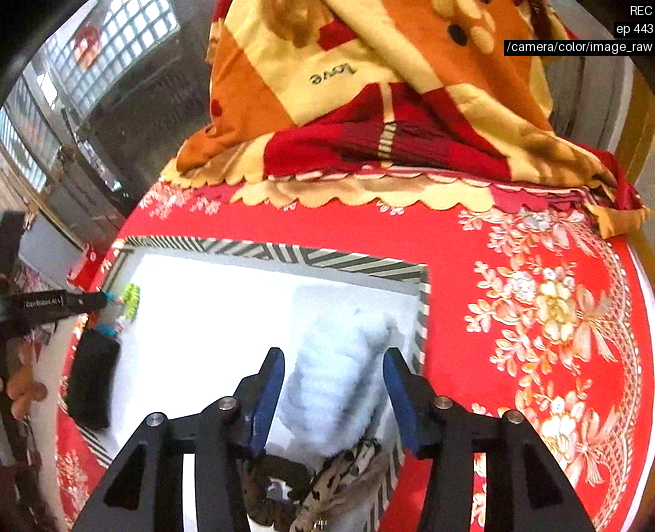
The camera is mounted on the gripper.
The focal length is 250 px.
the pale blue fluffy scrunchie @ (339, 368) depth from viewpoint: 11 centimeters
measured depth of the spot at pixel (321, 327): 13 centimeters
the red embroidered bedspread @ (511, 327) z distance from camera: 15 centimeters
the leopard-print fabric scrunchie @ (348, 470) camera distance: 11 centimeters
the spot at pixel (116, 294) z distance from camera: 23 centimeters
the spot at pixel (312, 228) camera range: 22 centimeters
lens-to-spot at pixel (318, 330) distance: 13 centimeters
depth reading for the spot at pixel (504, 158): 19 centimeters
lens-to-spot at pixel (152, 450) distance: 5 centimeters
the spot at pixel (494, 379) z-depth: 13 centimeters
